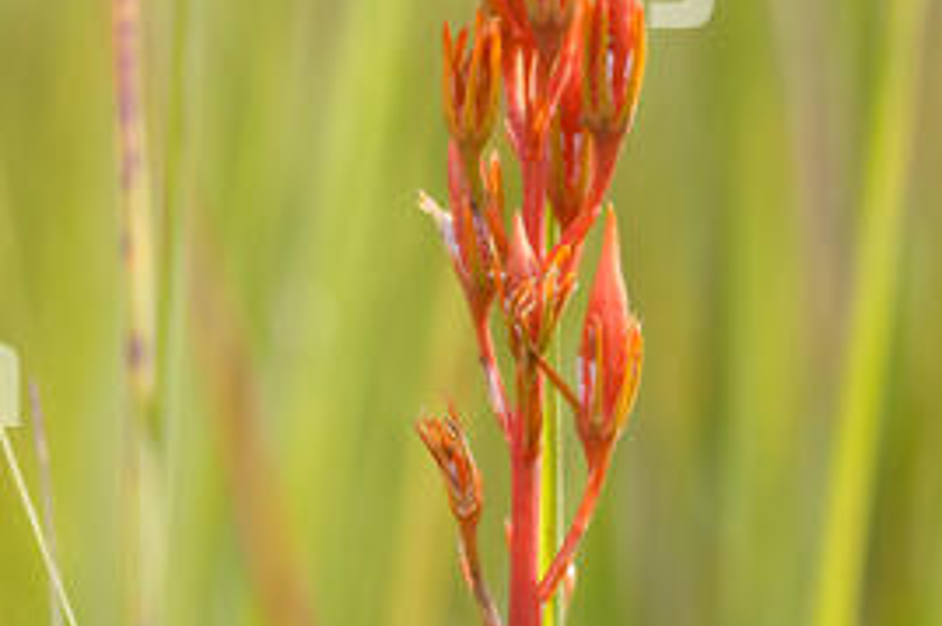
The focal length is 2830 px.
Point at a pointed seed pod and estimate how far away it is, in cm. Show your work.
Position in the image: (607, 354)
Opposite edges: (600, 456), (614, 211)
Apparent size = √((614 − 600)² + (456 − 211)²) = 245 px
Actual size ≈ 1.3 cm
Depth = focal length × actual size ÷ apparent size = 2830 × 1.3 ÷ 245 = 15.0 cm
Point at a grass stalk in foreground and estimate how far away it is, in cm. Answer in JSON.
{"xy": [127, 148], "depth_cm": 15.8}
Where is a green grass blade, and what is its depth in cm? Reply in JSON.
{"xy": [54, 547], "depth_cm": 16.1}
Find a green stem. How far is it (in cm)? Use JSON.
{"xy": [548, 554], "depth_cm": 15.3}
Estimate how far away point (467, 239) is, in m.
0.143
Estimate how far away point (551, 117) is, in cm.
14.4
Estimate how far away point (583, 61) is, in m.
0.145
